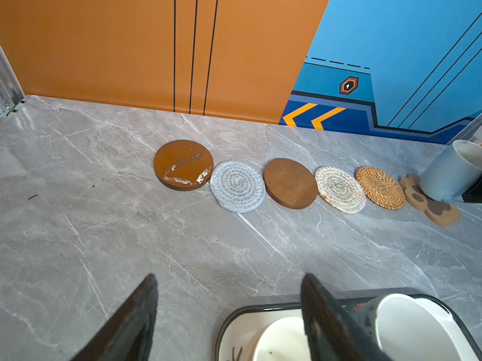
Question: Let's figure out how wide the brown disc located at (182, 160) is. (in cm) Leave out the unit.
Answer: 10.6

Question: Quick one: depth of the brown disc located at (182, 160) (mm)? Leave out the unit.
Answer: 408

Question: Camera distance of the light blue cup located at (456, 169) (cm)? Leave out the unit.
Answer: 40.7

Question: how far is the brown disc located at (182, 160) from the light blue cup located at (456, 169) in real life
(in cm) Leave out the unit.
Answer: 51.1

